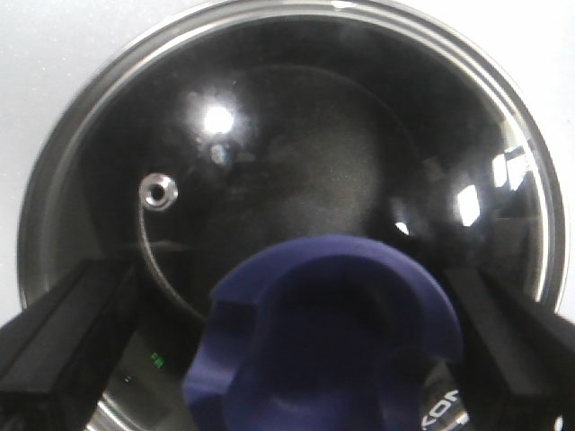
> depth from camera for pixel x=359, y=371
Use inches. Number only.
3.8
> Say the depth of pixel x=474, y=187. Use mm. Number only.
171
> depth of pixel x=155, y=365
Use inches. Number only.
6.8
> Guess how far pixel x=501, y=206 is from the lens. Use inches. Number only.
6.2
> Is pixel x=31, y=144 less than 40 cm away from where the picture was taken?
Yes
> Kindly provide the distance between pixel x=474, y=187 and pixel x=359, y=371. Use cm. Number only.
10.2
